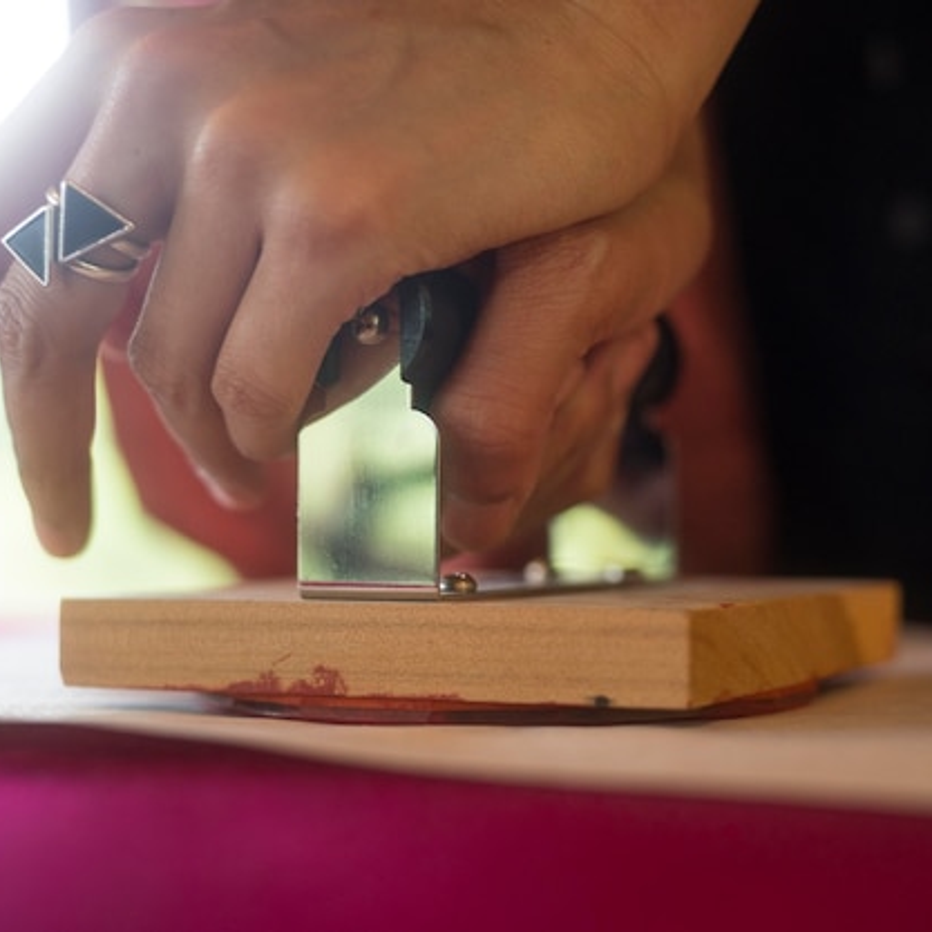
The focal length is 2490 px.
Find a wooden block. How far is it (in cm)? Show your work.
Pixel: (490, 647)
Edges: (61, 647), (892, 640)
Size in pixels = sqrt((892 - 61)^2 + (647 - 640)^2) = 831 px
Actual size ≈ 14.2 cm
Depth = focal length * actual size / size in pixels = 2490 * 14.2 / 831 = 42.5 cm
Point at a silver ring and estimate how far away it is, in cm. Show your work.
Pixel: (74, 238)
Edges: (5, 233), (148, 246)
Size in pixels = sqrt((148 - 5)^2 + (246 - 233)^2) = 144 px
Actual size ≈ 2.6 cm
Depth = focal length * actual size / size in pixels = 2490 * 2.6 / 144 = 45.0 cm
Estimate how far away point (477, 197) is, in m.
0.440
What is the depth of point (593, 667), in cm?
41.2
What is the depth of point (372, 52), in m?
0.446
